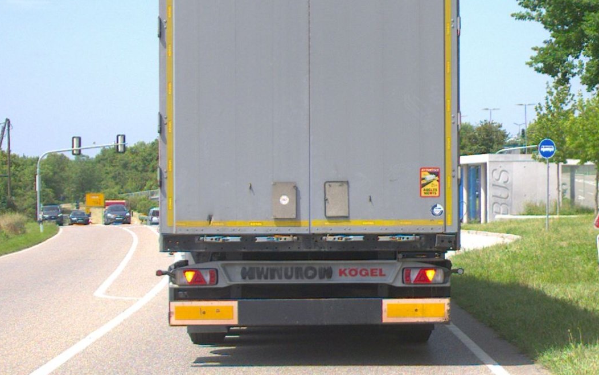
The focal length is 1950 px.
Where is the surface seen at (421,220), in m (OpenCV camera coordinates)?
(1.00, 0.27, 16.01)

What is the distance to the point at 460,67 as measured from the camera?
51.2 ft

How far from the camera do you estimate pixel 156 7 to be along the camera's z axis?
16.0m

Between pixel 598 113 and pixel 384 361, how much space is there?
178 feet

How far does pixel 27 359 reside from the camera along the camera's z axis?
17.5 m

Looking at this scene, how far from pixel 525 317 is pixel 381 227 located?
5.68 metres

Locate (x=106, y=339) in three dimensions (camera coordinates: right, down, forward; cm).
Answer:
(-194, 151, 1960)

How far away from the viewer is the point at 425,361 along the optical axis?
54.0ft

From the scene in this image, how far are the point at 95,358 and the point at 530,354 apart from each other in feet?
12.8

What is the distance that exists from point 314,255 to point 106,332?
249 centimetres

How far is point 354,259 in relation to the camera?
63.8 feet

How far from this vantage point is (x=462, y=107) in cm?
1558

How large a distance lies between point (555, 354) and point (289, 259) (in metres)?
3.52

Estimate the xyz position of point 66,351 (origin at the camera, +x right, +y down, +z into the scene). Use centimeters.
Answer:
(-216, 151, 1816)

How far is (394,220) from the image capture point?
1599 centimetres

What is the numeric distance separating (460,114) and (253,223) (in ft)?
6.22

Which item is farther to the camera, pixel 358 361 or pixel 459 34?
pixel 358 361

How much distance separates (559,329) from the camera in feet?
62.4

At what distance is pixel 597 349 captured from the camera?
16689 mm
